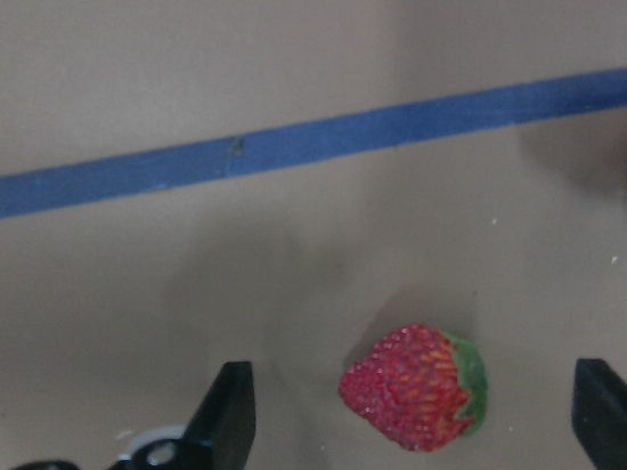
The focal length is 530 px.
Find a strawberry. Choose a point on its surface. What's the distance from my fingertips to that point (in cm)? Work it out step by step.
Where the fingertips would meet: pixel (412, 374), depth ≈ 15.9 cm
Strawberry: pixel (418, 388), depth ≈ 13.0 cm
Ahead = object depth - fingertip depth = 13.0 - 15.9 = -2.9 cm
Right of the fingertips ≈ 0.0 cm
Down from the fingertips ≈ -0.4 cm
Straight-line distance = √(ahead² + right² + down²) = √((-2.9)² + 0.0² + (-0.4)²) = 2.9 cm
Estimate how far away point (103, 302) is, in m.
0.137
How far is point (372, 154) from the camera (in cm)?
13.2
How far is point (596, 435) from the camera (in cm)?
12.9
